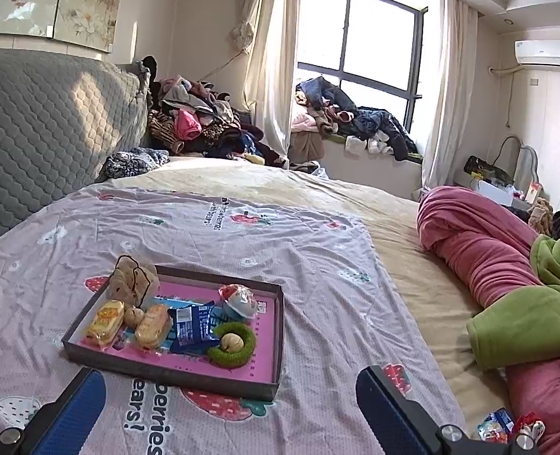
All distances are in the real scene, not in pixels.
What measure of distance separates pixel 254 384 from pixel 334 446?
127 mm

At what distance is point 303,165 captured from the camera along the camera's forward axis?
8.167 feet

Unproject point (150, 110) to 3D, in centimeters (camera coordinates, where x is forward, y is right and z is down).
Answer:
(174.9, -79.4, -79.4)

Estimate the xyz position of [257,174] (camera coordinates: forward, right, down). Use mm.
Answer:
(1522, -107, -267)

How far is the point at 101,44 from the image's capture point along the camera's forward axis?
52.60 inches

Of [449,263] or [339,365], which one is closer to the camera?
[339,365]

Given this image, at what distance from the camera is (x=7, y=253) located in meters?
0.482

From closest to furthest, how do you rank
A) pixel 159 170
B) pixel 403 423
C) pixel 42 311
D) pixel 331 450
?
1. pixel 403 423
2. pixel 331 450
3. pixel 42 311
4. pixel 159 170

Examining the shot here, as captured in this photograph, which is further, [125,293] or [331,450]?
[125,293]

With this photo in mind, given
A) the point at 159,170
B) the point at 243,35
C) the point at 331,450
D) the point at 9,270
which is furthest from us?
the point at 243,35

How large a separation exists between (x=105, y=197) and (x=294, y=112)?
2.150m

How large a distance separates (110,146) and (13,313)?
42.99 inches

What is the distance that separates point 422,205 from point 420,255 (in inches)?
7.48

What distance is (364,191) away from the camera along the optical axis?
1623mm

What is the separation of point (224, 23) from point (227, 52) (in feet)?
1.062

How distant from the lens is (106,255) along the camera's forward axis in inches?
22.48

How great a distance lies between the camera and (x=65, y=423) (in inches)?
2.34

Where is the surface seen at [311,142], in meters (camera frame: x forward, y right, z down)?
(2.763, 0.308, -0.795)

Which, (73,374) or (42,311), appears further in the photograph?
(42,311)

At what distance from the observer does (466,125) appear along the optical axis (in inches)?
105.23

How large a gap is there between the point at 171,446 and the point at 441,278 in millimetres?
801

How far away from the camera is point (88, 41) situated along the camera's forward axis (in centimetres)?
119.8

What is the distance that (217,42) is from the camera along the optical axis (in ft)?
7.853
